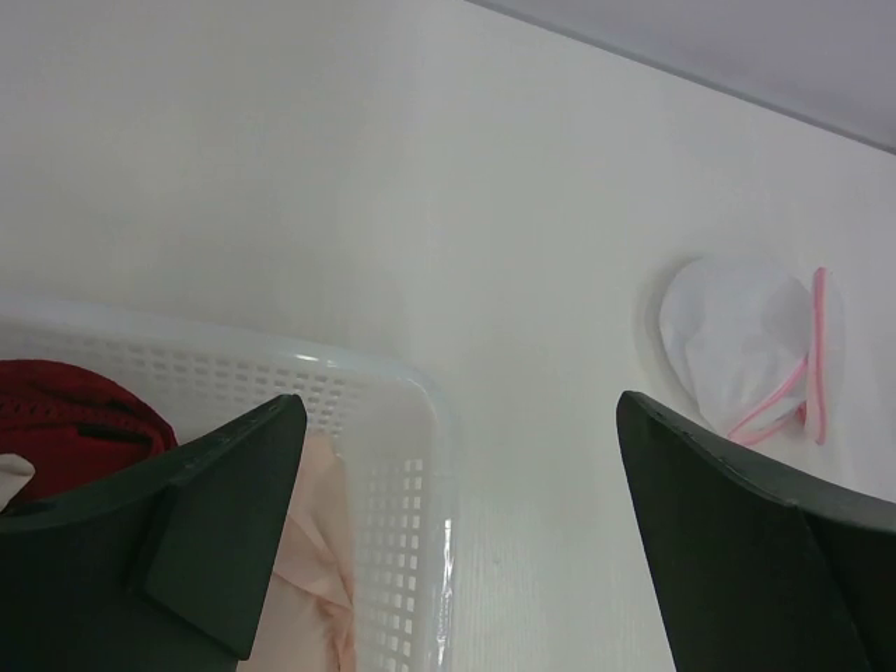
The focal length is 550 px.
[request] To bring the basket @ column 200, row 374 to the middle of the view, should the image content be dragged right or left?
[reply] right
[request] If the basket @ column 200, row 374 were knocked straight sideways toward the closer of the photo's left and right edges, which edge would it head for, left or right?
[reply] left
